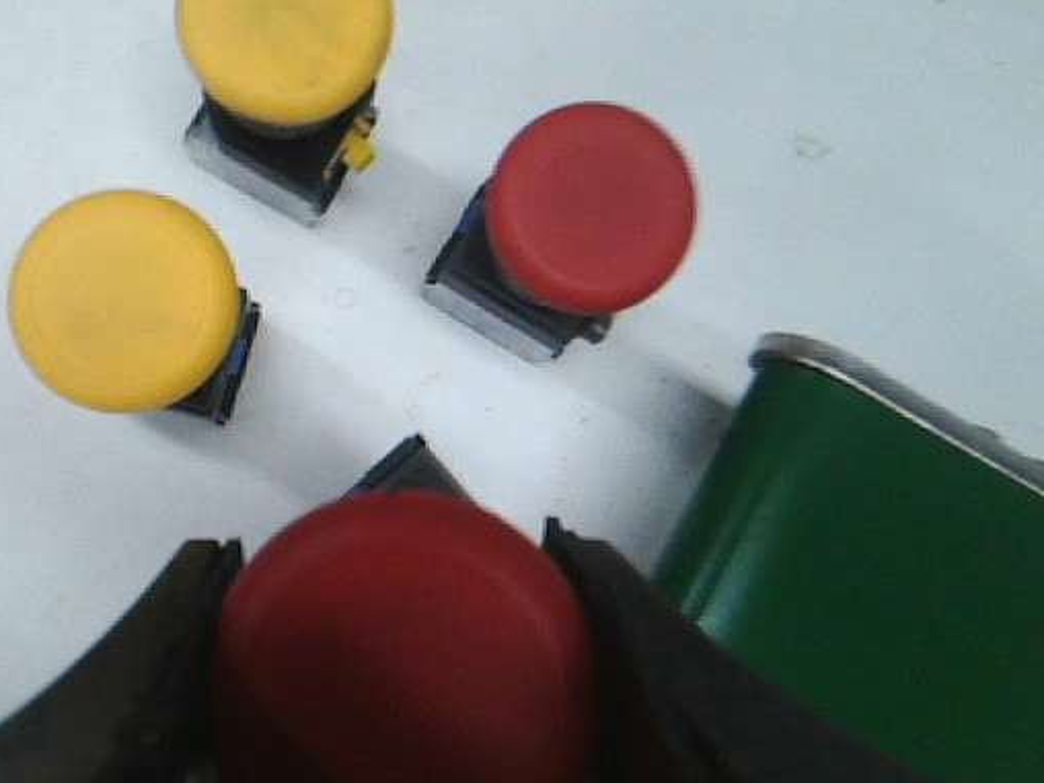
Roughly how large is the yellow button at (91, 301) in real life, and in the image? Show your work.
Real span ≈ 3.7 cm
Edges: (11, 301), (239, 301)
Apparent span = 239 - 11 = 228 px
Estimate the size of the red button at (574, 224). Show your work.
Real span ≈ 3.8 cm
Edges: (516, 282), (665, 134)
Apparent span = sqrt((665 - 516)^2 + (282 - 134)^2) = 210 px
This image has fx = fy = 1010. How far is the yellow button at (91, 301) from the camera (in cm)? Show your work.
Distance from the camera = focal length * real span / apparent span = 1010 * 3.7 / 228 = 16.4 cm
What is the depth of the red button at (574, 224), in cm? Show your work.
Distance from the camera = focal length * real span / apparent span = 1010 * 3.8 / 210 = 18.3 cm
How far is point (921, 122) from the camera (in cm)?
26.9
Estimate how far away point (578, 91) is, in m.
0.261
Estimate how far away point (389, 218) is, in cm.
25.2
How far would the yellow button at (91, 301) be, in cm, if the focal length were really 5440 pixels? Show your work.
Distance from the camera = focal length * real span / apparent span = 5440 * 3.7 / 228 = 88.3 cm
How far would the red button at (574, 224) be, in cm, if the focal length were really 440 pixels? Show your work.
Distance from the camera = focal length * real span / apparent span = 440 * 3.8 / 210 = 8.0 cm
